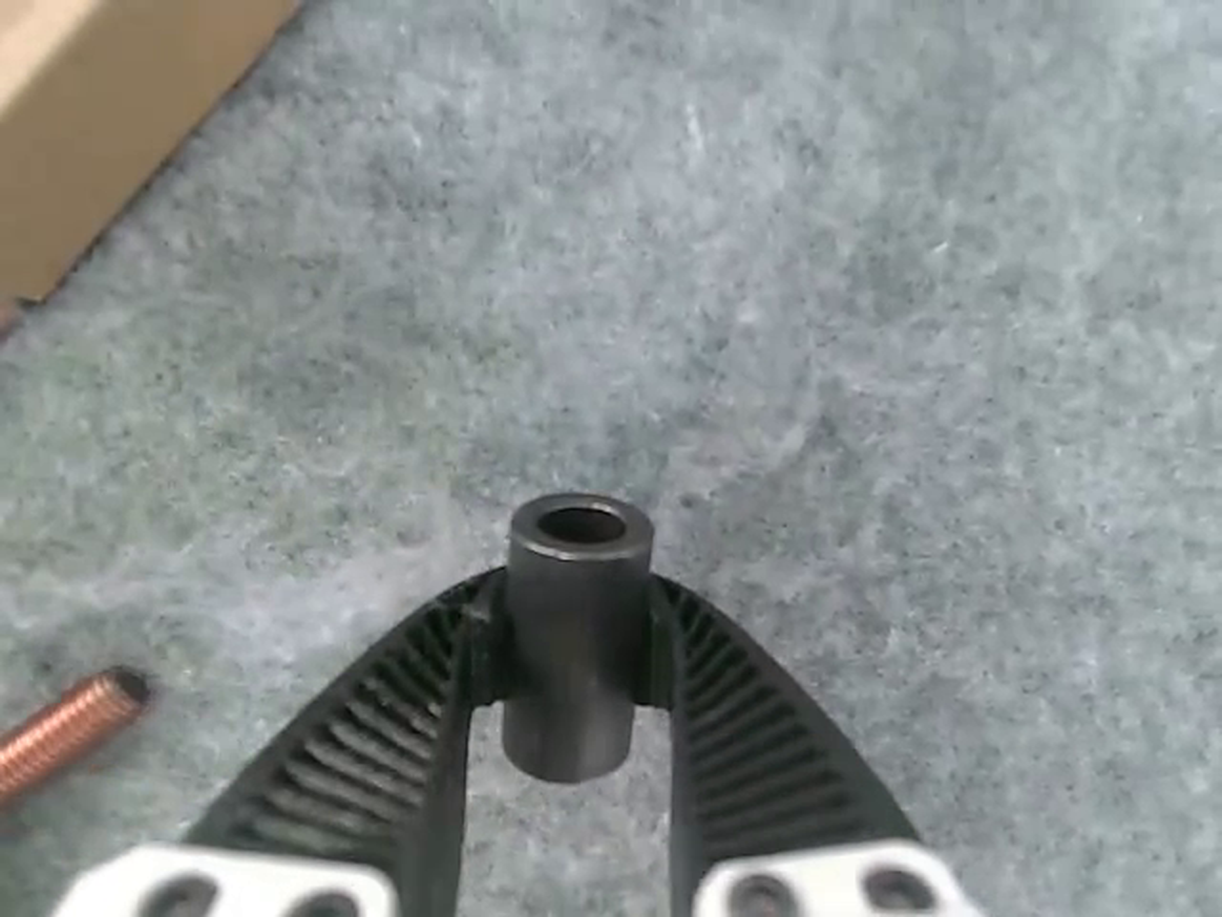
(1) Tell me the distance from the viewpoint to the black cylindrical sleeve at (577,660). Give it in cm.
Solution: 11.4 cm
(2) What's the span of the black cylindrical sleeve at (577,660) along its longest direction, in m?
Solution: 0.040 m
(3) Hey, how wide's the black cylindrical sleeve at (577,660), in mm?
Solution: 19 mm
